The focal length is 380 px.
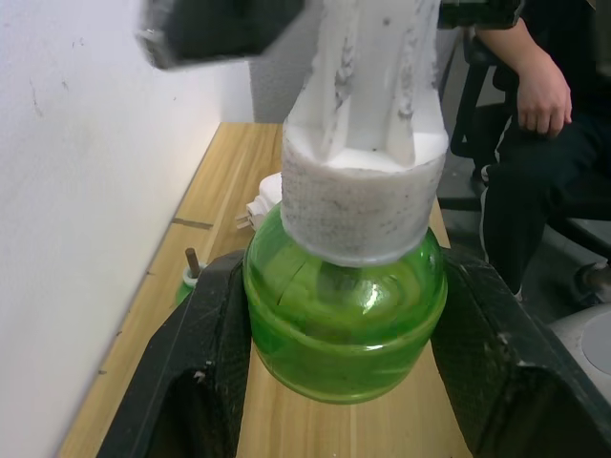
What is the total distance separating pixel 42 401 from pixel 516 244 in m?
0.92

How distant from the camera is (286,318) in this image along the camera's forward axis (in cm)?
6.7

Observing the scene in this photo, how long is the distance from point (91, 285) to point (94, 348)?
0.162 ft

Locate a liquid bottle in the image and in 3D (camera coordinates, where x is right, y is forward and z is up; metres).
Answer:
(345, 315), at (0.007, 0.064, -0.015)

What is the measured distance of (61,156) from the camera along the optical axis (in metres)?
0.24

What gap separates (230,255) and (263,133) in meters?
0.50

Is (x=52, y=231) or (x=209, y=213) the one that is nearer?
(x=52, y=231)

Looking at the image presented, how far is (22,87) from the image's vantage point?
209 mm

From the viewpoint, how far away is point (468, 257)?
0.260ft

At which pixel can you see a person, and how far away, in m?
[545,94], 0.747 m

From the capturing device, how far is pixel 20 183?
0.21 m

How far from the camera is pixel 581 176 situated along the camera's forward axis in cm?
84.2

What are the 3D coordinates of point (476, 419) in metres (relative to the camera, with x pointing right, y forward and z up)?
(0.030, 0.064, -0.033)

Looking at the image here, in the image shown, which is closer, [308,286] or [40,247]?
[308,286]

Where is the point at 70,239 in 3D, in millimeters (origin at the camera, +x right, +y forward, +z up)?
(-154, 252, -9)

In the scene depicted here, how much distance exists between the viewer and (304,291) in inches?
2.59

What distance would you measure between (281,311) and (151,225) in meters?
0.33

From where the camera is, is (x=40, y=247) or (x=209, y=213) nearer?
(x=40, y=247)

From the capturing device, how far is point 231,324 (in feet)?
0.22
